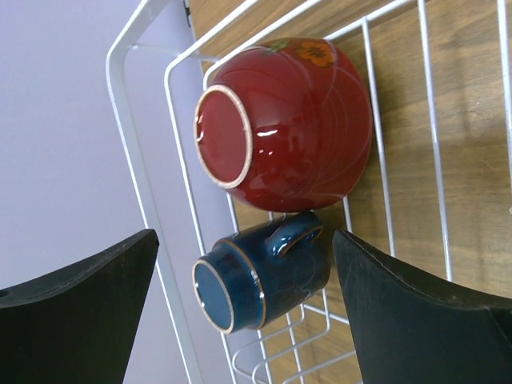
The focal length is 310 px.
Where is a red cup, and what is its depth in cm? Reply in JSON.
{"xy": [283, 127], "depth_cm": 16.1}
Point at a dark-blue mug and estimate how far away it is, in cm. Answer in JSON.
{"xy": [260, 271], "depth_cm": 19.0}
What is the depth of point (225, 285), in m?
0.18
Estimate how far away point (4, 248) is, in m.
0.27
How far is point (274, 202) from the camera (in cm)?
18.9
